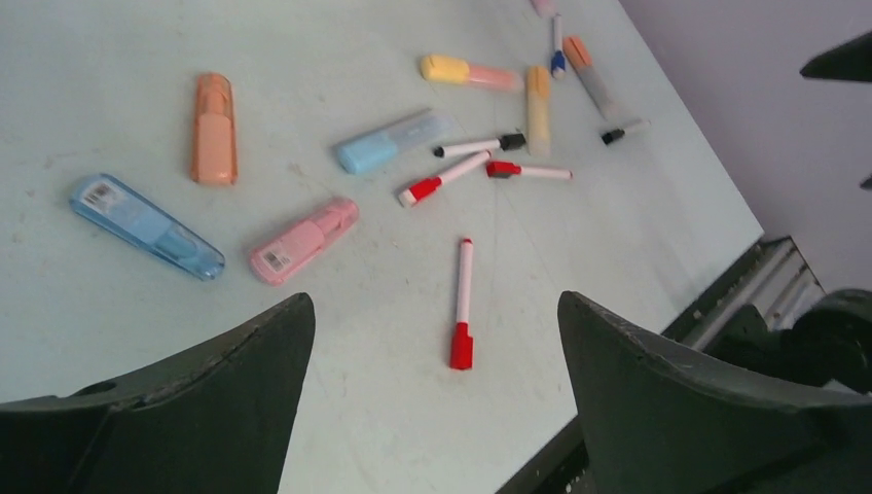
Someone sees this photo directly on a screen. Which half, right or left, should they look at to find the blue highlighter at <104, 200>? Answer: left
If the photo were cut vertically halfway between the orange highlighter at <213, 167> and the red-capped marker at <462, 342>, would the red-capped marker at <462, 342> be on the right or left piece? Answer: right
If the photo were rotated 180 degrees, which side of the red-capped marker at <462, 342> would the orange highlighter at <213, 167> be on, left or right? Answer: right
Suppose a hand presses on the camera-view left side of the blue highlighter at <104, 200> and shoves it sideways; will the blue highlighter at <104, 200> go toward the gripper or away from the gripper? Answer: toward the gripper
